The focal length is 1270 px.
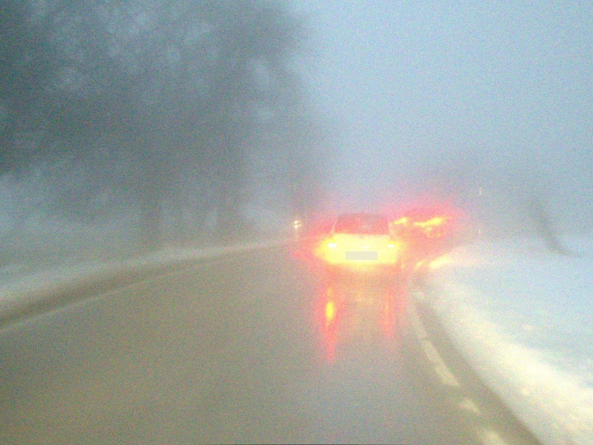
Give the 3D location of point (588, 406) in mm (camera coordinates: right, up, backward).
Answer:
(2170, -1359, -9440)

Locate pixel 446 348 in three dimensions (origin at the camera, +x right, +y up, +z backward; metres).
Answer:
(1.62, -1.34, -13.67)

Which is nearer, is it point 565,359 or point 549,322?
point 565,359

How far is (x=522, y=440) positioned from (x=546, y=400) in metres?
1.92

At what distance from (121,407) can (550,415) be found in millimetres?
3202

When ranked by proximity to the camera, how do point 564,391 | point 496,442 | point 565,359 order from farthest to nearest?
point 565,359 > point 564,391 > point 496,442

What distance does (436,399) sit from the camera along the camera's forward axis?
1001 centimetres

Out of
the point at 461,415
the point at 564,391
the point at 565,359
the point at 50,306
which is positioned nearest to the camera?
the point at 461,415

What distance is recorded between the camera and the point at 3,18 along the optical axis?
20160 mm

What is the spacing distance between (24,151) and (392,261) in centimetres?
773

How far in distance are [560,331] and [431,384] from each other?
464cm

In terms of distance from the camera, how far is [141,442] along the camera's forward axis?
26.7 feet

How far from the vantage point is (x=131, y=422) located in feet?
28.8

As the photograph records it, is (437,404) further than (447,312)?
No

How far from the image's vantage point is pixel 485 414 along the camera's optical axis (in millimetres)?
9415

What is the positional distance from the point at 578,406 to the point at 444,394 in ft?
3.86

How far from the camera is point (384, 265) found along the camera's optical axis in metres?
26.1

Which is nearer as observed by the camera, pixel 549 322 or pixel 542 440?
pixel 542 440

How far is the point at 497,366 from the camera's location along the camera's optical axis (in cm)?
1234

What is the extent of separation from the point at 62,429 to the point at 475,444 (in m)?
2.71

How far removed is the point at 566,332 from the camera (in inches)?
591

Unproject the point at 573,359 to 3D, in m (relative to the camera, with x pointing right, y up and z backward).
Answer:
(2.61, -1.28, -11.97)

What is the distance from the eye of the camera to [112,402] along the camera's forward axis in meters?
9.62
